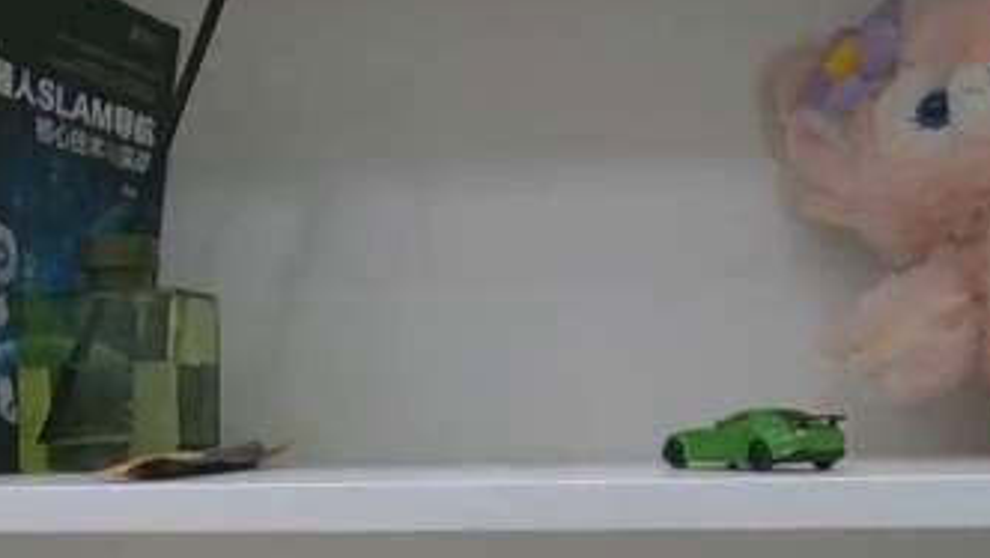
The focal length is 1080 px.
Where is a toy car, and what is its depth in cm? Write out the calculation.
Location: (755, 440)
Endpoints: (666, 438), (845, 438)
Span in the image = 845 - 666 = 179 px
True span ≈ 7.6 cm
Depth = focal length · true span / span in the image = 1080 · 7.6 / 179 = 45.9 cm
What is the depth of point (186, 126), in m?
0.69
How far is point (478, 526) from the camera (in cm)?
42.2
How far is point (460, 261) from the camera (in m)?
0.66
